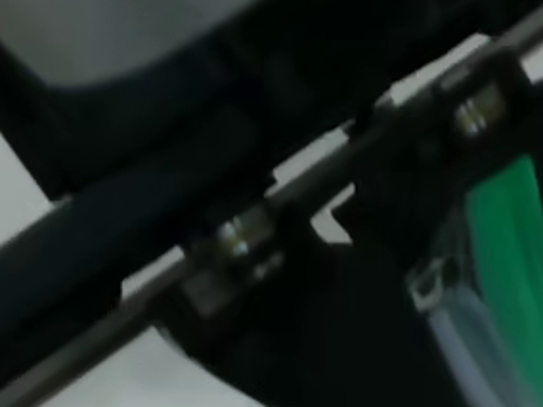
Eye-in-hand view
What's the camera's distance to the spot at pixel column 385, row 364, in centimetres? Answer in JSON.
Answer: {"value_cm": 14.6}
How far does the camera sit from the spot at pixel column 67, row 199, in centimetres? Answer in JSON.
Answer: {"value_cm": 13.6}
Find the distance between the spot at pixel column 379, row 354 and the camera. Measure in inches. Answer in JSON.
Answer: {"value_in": 5.8}
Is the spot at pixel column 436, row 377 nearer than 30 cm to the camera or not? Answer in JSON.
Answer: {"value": true}
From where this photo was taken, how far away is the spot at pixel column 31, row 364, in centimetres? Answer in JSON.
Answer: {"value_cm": 13.9}
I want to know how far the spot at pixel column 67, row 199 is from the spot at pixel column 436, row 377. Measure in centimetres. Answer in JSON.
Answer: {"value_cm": 5.1}
